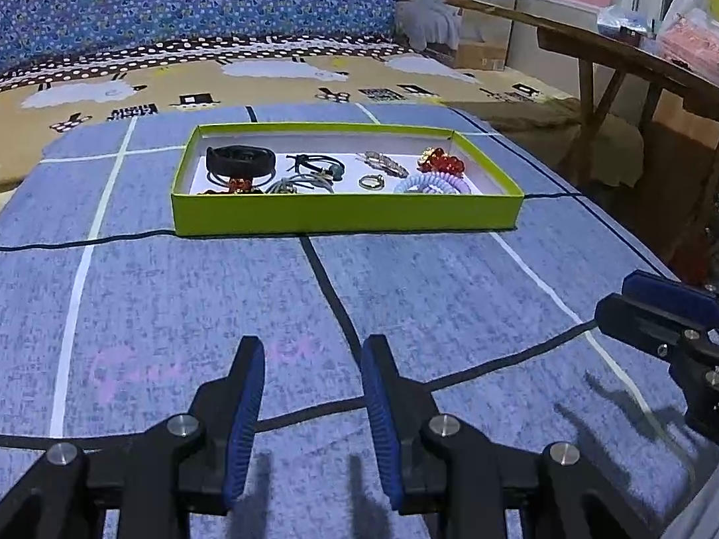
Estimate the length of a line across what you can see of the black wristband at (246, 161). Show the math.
Actual span ~ 6.1 cm
Opposite edges: (206, 160), (275, 163)
Span in the image = sqrt((275 - 206)**2 + (163 - 160)**2) = 69 px
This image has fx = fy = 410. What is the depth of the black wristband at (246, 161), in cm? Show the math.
Depth = focal length * actual span / span in the image = 410 * 6.1 / 69 = 36.2 cm
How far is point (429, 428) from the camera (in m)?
0.076
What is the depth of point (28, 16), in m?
1.012
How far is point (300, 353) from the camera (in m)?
0.206
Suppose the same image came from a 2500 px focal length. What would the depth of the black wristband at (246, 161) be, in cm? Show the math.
Depth = focal length * actual span / span in the image = 2500 * 6.1 / 69 = 221.0 cm
